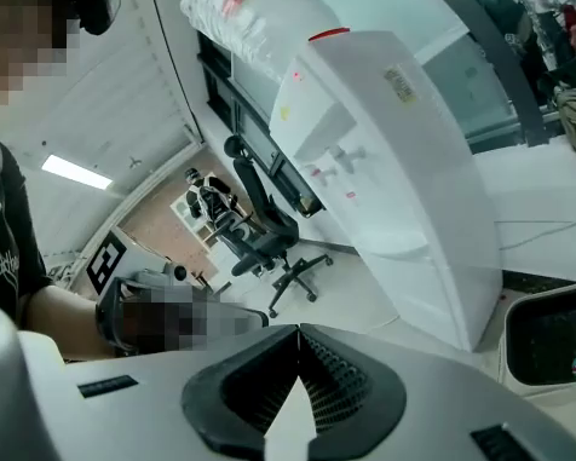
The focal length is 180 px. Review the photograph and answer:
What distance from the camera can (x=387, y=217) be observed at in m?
0.371

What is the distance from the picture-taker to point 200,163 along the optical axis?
3.345 metres

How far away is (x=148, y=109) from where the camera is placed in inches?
78.17

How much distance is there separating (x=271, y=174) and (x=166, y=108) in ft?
6.457

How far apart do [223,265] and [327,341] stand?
126.10 inches

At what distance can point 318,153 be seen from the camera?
388 millimetres

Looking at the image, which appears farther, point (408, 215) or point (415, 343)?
point (415, 343)

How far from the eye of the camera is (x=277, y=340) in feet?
0.292

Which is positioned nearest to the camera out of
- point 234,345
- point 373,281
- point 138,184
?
point 234,345

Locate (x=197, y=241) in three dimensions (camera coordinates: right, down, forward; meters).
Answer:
(-1.747, 0.205, 3.380)

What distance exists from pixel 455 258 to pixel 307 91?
0.412m

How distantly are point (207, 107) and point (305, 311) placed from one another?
3.158 metres

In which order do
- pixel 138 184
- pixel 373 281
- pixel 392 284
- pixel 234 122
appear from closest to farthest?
pixel 392 284
pixel 373 281
pixel 234 122
pixel 138 184

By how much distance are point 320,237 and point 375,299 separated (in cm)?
97.2

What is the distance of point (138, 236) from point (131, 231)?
196mm

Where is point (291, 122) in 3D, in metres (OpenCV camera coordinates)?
(0.004, -0.228, 0.357)

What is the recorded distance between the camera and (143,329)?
11.3cm

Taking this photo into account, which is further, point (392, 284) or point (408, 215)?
point (392, 284)

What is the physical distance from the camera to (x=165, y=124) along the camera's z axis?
8.166 feet

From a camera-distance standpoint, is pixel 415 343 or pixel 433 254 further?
pixel 415 343

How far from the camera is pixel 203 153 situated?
11.006ft

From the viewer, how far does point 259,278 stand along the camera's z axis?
2348mm

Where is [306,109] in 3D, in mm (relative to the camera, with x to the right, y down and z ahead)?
(31, -218, 295)
